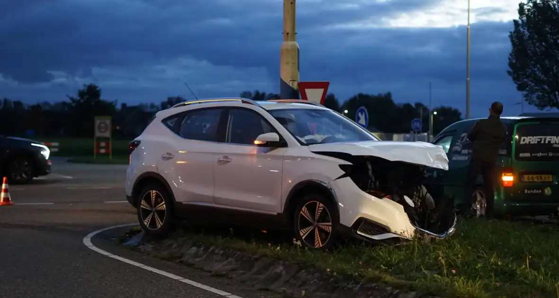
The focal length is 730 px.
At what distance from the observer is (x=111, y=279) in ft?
24.7

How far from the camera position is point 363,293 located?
6.49m

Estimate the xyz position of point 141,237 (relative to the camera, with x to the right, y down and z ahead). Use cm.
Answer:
(-191, 122, 1013)

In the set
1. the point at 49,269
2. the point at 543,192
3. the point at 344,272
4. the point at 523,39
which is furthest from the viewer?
the point at 523,39

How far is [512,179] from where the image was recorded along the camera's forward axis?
11.1 meters

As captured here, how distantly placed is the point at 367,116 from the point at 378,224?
1089cm

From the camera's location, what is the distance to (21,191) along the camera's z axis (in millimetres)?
18203

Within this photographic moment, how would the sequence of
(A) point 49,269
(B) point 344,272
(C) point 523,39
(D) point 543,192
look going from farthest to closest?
1. (C) point 523,39
2. (D) point 543,192
3. (A) point 49,269
4. (B) point 344,272

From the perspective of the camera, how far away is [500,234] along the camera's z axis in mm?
8750

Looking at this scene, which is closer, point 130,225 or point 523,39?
point 130,225

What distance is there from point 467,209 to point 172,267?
514 cm

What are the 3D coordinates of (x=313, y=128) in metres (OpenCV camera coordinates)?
(0.42, -0.24, 8.90)

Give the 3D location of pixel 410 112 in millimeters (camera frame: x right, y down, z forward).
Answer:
(13644, -3838, 76562)

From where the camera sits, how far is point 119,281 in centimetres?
745

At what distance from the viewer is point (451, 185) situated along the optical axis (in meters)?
12.2

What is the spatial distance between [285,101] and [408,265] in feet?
10.9

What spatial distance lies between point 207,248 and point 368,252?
7.03 feet

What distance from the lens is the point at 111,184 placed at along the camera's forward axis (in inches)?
832

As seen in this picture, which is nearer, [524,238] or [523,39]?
[524,238]

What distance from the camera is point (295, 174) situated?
8242 mm

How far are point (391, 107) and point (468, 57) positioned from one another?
37.8 metres

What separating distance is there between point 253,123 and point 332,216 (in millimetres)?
1783

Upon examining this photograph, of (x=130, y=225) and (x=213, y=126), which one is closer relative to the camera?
(x=213, y=126)
